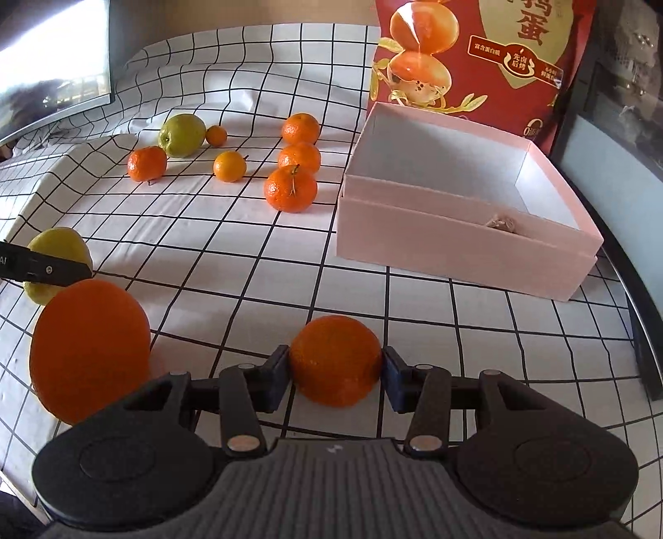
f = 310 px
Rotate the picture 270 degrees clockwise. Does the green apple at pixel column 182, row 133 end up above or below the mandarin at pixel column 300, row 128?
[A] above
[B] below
[B]
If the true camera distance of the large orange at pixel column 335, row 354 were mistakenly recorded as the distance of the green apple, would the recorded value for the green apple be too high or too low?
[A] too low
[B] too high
[A]
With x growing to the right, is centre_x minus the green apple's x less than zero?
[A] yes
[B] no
[B]
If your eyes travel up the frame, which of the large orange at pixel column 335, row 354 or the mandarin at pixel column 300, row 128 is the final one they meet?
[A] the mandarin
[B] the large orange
[A]
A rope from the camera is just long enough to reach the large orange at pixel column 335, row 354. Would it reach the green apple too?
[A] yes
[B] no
[B]
